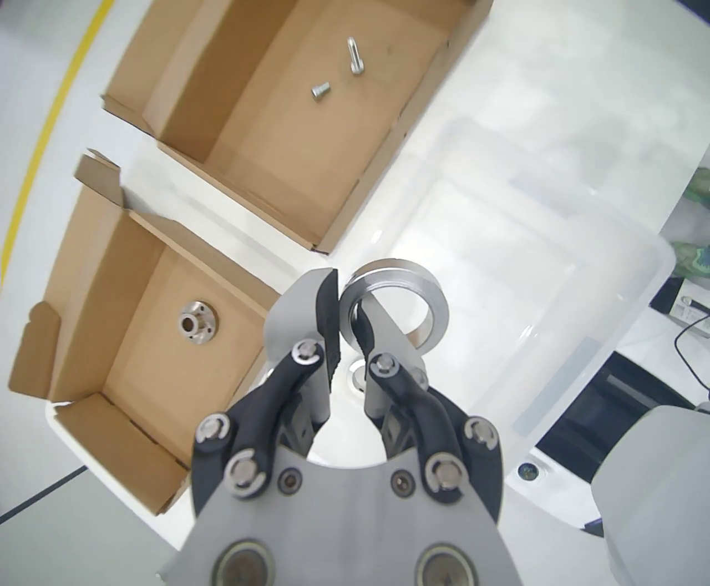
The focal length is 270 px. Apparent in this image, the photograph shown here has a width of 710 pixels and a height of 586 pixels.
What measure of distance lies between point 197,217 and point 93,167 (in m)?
0.165

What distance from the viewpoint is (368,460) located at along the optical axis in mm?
326

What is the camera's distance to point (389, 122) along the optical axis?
0.285 m

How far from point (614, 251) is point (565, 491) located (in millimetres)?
724

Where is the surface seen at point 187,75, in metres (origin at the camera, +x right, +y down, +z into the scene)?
(-0.167, -0.231, 0.260)

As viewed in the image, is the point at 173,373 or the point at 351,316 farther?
the point at 173,373

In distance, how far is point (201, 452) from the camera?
0.066 m

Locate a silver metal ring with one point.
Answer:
(412, 288)

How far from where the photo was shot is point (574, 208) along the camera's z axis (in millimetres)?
262

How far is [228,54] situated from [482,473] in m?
0.409

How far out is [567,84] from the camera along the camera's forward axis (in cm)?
25.2

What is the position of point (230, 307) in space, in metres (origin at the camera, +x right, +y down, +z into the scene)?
(-0.149, 0.013, 0.340)

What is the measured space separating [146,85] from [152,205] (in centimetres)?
20.3

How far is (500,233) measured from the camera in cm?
27.8

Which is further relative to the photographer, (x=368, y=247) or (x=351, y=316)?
(x=368, y=247)

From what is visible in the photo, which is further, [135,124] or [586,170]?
[135,124]

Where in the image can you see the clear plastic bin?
(561,221)

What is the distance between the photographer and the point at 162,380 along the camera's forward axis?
1.222 ft

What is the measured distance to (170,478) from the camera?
35.1cm
